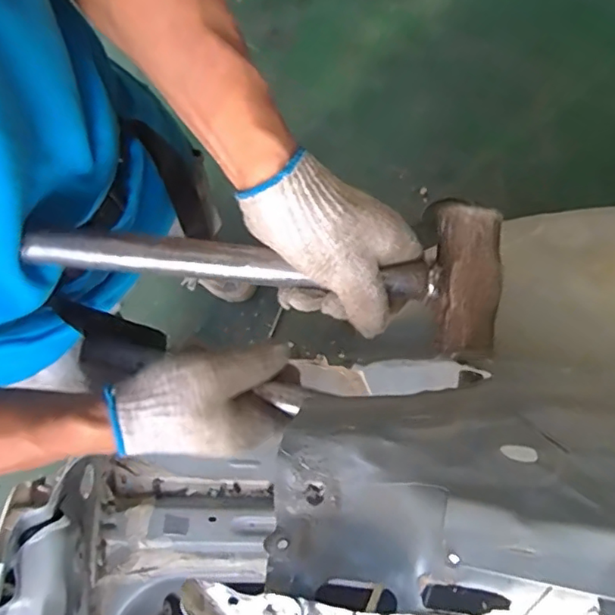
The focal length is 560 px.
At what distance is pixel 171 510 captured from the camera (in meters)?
0.824

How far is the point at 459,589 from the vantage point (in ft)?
0.819

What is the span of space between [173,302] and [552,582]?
117.1 cm

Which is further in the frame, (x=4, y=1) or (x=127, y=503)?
(x=127, y=503)

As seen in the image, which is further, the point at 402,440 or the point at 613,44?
the point at 613,44

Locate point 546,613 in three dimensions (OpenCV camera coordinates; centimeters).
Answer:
(10.3, 13.2, 24.1)

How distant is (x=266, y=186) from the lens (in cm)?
34.1

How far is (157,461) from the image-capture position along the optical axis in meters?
0.851

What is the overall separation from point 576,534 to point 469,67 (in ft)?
4.807

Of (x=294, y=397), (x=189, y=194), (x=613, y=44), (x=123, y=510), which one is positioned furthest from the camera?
(x=613, y=44)

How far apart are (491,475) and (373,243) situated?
153 mm

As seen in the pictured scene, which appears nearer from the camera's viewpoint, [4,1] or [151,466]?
[4,1]

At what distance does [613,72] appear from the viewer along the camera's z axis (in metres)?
1.522

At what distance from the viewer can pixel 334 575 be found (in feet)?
0.957

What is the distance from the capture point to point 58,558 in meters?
0.635

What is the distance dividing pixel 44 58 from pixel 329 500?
295 millimetres

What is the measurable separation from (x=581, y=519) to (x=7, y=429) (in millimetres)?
340

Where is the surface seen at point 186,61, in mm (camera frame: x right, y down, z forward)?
(-75, -153, 348)

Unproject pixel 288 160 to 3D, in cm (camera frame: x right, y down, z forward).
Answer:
(-1.2, -8.9, 33.9)

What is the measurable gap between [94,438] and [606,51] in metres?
1.699

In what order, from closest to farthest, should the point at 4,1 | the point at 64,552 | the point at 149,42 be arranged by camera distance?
the point at 4,1 < the point at 149,42 < the point at 64,552

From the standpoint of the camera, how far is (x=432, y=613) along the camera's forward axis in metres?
0.248

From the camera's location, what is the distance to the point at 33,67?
306mm
